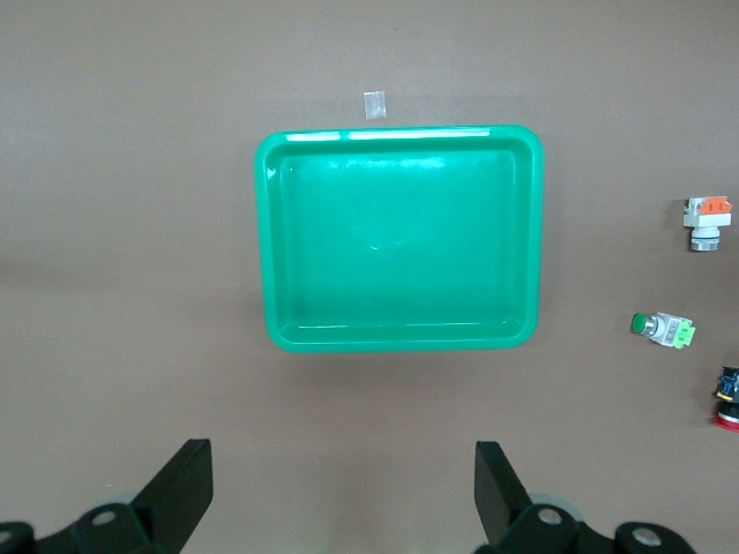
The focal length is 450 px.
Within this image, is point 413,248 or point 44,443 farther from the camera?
point 44,443

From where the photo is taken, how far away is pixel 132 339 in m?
0.60

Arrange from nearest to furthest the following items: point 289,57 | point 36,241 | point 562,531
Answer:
point 562,531, point 289,57, point 36,241

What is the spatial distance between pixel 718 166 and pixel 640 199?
3.81 inches

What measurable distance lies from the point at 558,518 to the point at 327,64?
1.725 ft

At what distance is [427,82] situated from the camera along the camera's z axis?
0.52 m

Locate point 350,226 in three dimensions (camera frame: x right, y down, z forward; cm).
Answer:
(-2.8, -6.8, 55.6)

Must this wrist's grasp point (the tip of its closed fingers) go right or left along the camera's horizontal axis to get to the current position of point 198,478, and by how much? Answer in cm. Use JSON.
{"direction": "left", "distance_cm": 4.5}

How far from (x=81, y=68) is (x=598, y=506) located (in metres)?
0.89

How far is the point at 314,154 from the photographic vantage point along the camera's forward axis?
1.760 feet

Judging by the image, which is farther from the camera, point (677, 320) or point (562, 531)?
point (677, 320)

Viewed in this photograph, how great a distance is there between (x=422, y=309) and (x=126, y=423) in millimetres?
445

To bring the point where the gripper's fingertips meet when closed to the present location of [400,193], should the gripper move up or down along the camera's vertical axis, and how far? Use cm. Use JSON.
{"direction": "up", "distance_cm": 17.0}

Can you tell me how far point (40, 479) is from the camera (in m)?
0.65

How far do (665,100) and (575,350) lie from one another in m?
0.32

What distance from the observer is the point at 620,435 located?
0.62 metres

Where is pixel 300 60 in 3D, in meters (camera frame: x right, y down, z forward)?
(-0.084, -0.257, 0.517)

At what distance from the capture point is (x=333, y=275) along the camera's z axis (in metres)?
0.57

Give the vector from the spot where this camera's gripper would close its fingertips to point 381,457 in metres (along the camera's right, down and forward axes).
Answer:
(0.022, 0.187, 0.468)

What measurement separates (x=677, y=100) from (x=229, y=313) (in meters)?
0.60

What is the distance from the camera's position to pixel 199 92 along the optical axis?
527 millimetres

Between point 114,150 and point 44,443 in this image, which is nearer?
point 114,150

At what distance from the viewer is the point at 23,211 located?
563 mm

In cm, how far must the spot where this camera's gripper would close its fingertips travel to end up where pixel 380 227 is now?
41.3

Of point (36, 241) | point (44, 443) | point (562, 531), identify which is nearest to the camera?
point (562, 531)

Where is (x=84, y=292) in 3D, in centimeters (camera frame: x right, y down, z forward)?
(-38.0, 1.4, 58.5)

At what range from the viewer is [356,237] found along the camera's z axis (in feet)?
1.83
